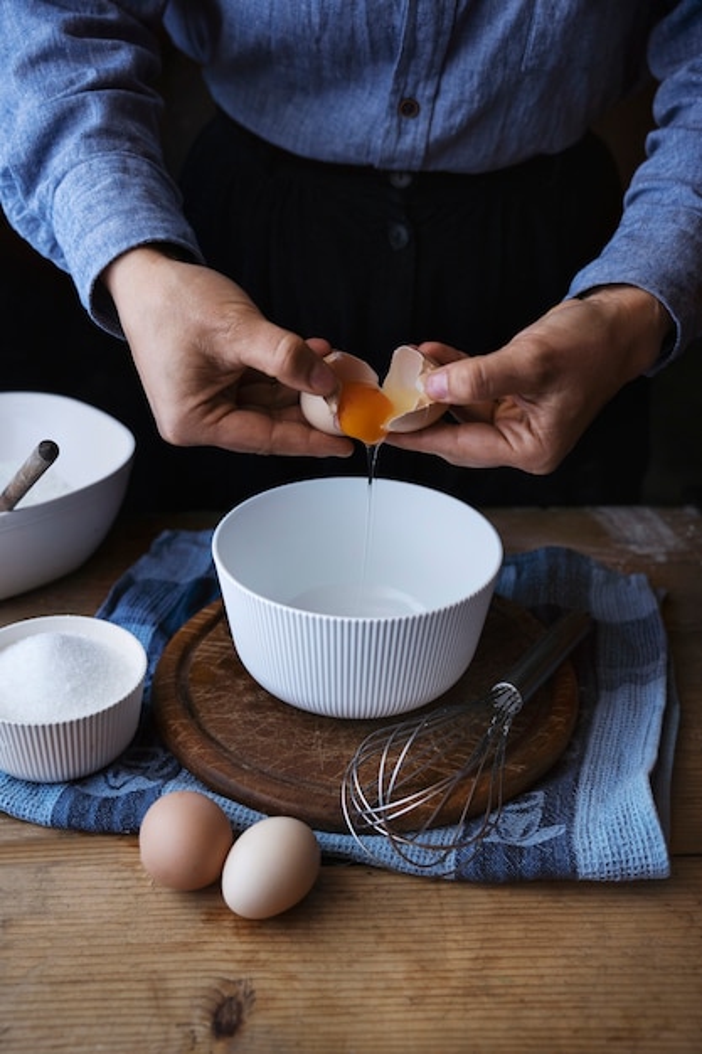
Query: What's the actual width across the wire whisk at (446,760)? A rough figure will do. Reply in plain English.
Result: Somewhere near 8 centimetres.
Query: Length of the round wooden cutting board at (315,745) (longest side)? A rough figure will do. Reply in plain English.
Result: I'd say 27 centimetres.
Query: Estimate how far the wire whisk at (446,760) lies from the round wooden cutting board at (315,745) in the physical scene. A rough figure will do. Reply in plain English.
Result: I'd say 9 centimetres.
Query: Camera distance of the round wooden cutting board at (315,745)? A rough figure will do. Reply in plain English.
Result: The camera is 114 centimetres from the round wooden cutting board at (315,745).
